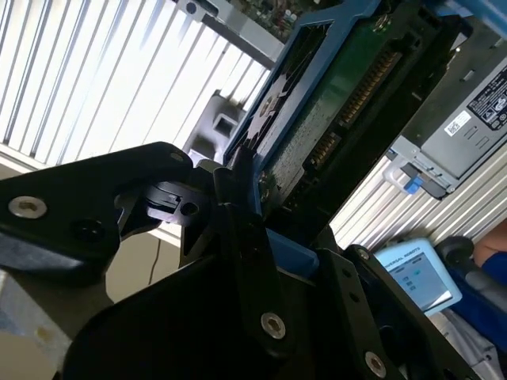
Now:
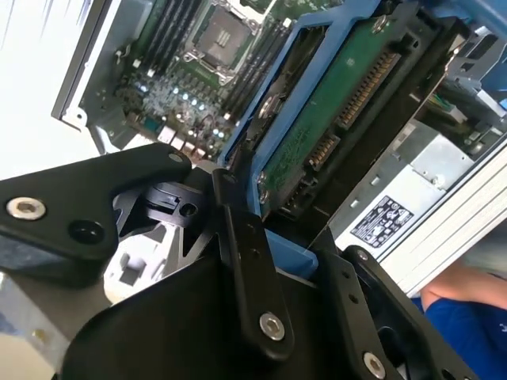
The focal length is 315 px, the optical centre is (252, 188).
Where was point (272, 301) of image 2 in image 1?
on the gripper
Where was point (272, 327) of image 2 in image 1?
on the gripper
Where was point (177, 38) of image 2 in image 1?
out of view
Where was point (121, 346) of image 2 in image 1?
on the gripper
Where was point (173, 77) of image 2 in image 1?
out of view
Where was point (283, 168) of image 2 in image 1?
moved
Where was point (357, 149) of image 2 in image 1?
moved
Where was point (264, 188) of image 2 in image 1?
moved
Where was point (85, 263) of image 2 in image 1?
on the gripper
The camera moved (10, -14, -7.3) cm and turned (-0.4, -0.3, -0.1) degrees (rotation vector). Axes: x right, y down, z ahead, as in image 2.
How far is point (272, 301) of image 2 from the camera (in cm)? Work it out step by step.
Same point in image 1: it moves with the camera, so can't triangulate
Depth ≈ 7.3 cm
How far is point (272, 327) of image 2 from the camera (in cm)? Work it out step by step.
Same point in image 1: it moves with the camera, so can't triangulate
Depth ≈ 6.7 cm
